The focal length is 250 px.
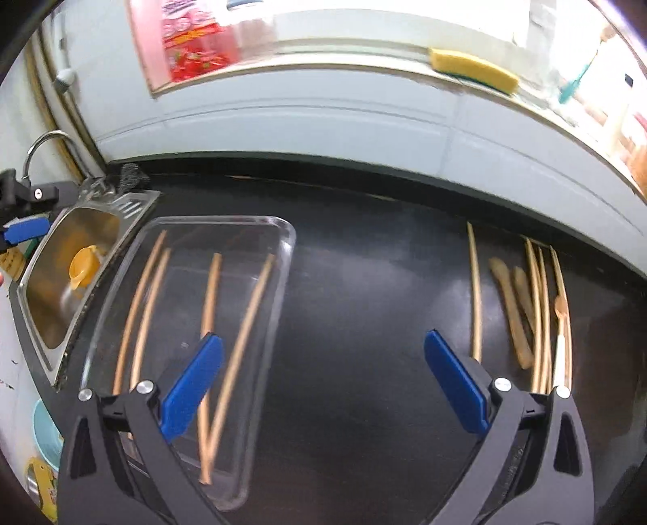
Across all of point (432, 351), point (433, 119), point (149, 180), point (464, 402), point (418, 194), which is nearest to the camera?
point (464, 402)

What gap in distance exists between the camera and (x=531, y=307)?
211 millimetres

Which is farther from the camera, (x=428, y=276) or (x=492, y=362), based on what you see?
(x=428, y=276)

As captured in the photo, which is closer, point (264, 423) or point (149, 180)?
point (264, 423)

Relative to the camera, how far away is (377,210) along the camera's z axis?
1.023ft

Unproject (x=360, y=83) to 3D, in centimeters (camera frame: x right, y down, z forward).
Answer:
(4.1, -19.8, 21.9)

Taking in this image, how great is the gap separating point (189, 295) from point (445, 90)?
36.0 cm

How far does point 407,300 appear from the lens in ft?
0.792

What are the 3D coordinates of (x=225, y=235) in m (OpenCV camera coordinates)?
(-0.108, -0.033, 0.264)

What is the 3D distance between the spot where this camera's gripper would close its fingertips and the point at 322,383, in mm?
100

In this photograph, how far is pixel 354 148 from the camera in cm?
29.4

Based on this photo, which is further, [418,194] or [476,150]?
[418,194]

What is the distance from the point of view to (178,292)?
256mm

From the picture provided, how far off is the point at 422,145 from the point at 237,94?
24.8 centimetres

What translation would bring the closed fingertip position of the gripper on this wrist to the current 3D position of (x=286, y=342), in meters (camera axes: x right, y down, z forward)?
(-0.035, 0.036, 0.096)

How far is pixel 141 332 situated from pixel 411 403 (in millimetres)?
291

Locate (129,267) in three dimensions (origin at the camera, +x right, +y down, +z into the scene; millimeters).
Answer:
(-228, 3, 232)

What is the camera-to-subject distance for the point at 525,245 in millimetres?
269

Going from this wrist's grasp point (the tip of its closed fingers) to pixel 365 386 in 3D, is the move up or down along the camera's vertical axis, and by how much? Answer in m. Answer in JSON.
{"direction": "down", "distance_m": 0.070}

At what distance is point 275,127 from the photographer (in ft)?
0.971

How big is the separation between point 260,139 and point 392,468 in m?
0.418

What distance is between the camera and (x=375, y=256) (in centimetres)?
27.3

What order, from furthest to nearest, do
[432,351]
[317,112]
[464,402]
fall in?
[317,112]
[432,351]
[464,402]

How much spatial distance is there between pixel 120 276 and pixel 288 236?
206mm

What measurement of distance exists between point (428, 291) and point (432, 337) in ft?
0.498

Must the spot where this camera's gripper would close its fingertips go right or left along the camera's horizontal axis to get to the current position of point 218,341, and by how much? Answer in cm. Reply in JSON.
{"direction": "left", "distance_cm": 5.1}

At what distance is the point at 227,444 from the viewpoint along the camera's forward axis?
169 mm
